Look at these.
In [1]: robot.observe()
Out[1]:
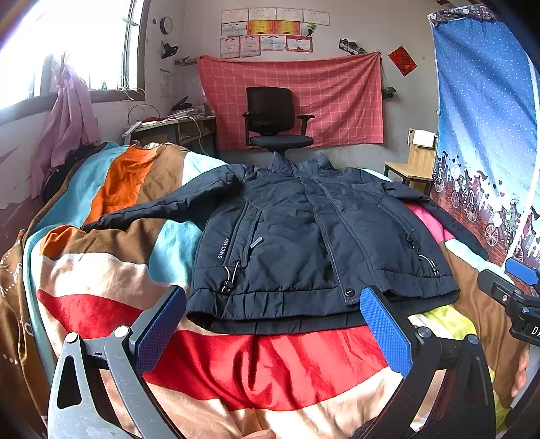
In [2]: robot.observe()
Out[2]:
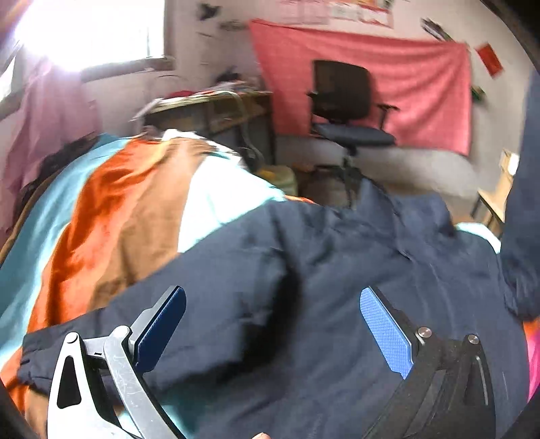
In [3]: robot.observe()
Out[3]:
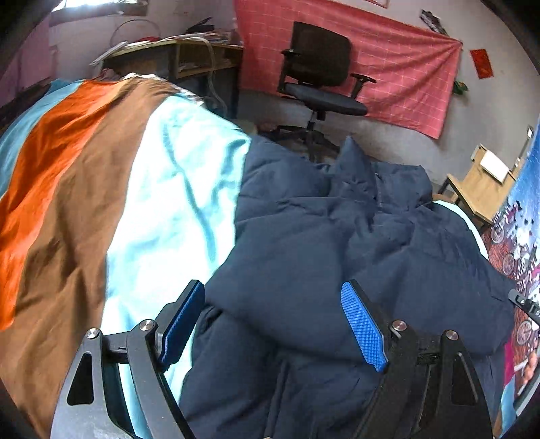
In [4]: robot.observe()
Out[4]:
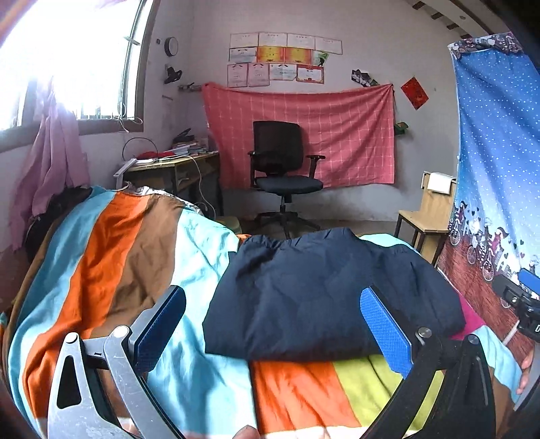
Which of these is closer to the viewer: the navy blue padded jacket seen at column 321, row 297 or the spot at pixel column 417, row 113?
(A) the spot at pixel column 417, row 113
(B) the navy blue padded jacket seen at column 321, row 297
B
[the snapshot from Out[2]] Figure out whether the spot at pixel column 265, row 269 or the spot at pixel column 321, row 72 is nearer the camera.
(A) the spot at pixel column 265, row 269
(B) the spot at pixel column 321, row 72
A
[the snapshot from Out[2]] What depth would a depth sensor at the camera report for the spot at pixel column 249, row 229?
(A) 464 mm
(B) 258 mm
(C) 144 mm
B
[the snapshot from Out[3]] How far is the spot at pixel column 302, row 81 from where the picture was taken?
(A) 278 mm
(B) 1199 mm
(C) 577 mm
B
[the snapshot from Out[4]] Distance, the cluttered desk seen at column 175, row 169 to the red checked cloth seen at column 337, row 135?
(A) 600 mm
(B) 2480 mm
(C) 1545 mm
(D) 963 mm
C
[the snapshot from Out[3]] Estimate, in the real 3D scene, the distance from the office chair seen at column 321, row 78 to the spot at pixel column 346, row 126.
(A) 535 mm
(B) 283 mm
A
